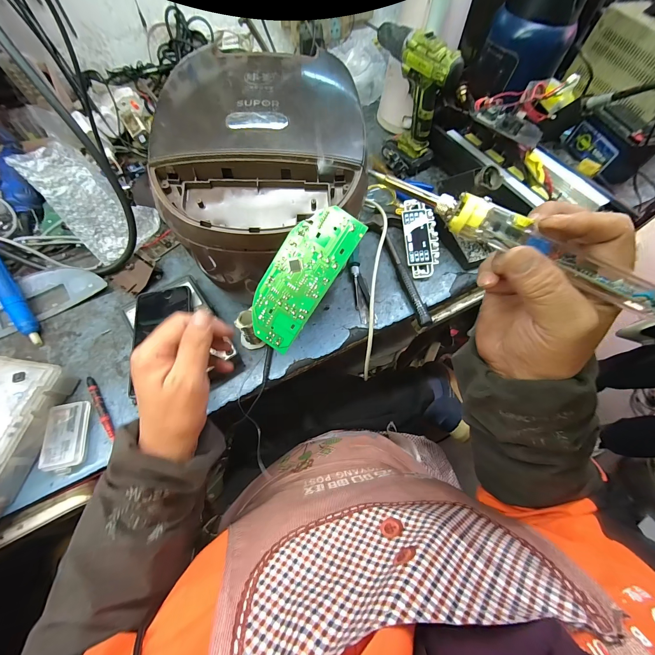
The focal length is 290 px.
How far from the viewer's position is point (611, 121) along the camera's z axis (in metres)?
0.651

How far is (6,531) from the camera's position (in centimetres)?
36.0

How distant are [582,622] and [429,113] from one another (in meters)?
0.737

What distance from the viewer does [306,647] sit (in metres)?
0.154

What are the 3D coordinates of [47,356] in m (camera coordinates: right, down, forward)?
(-0.430, 0.045, 0.439)

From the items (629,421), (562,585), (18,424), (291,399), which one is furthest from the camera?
(629,421)

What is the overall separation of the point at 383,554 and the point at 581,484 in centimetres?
21.6

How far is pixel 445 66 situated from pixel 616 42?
615 millimetres

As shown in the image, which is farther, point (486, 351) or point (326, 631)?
point (486, 351)

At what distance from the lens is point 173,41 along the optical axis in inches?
24.63

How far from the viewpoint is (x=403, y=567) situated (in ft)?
0.581

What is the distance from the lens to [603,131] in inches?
26.06

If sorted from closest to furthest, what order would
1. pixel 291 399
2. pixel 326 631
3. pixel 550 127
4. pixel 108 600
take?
pixel 326 631
pixel 108 600
pixel 291 399
pixel 550 127

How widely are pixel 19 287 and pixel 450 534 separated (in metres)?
0.688

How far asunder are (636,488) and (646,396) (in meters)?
0.473

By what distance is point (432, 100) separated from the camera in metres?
0.571

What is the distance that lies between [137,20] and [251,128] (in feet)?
2.105

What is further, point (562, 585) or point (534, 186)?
point (534, 186)

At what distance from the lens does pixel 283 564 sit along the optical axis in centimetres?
20.8

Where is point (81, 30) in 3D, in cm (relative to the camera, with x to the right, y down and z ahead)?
(-51.6, -62.2, 59.8)

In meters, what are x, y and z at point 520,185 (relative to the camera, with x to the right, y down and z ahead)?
(0.394, -0.291, 0.585)

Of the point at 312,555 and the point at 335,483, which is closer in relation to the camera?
the point at 312,555

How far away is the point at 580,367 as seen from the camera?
0.206 m
